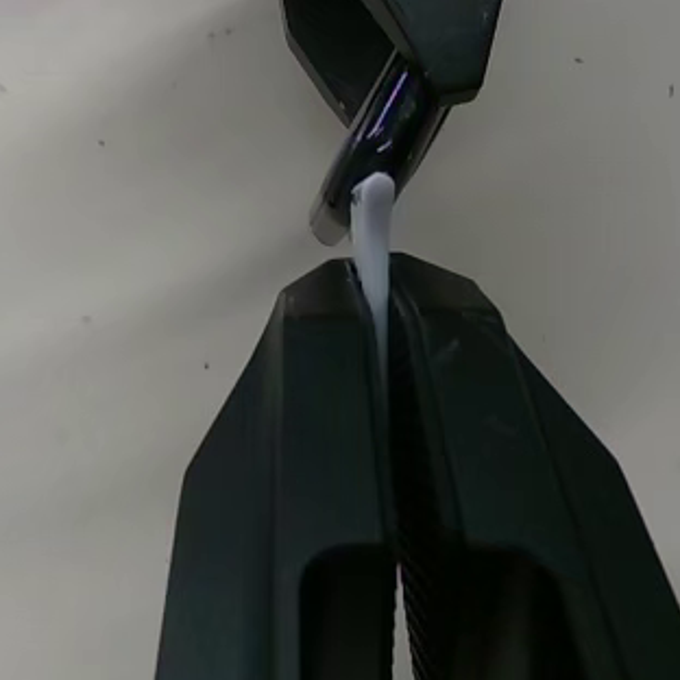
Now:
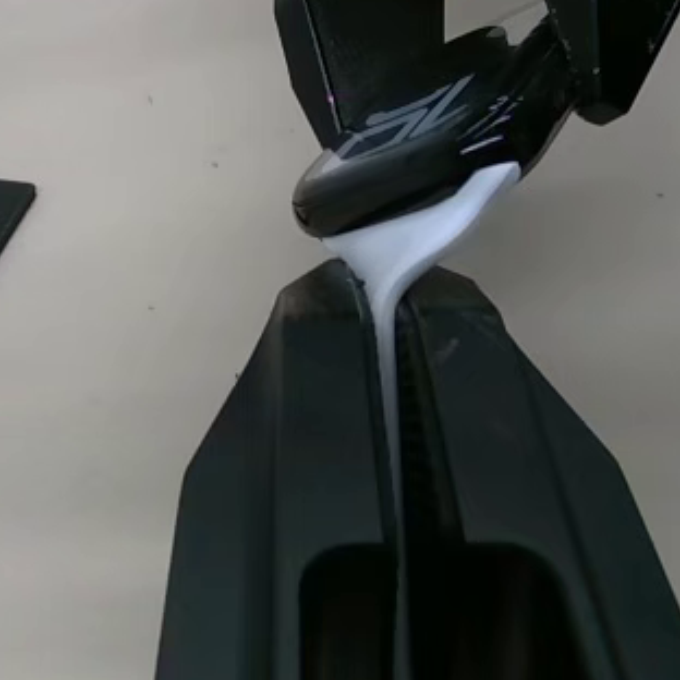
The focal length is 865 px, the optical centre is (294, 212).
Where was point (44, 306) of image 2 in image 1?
out of view
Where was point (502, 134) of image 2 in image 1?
moved
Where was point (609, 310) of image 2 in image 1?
[567, 193]
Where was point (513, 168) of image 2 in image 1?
moved
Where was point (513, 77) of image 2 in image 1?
moved
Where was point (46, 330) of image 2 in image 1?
out of view
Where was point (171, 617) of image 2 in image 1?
on the gripper
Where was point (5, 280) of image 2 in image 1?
out of view
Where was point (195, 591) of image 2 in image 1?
on the gripper
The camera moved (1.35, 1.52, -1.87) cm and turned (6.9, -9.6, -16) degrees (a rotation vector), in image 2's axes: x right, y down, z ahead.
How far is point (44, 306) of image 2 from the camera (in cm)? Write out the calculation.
Same point in image 1: out of view, so can't triangulate
Estimated depth ≈ 23.8 cm
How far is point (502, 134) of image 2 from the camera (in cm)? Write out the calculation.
Same point in image 1: it moved, so can't triangulate
Estimated depth ≈ 9.2 cm
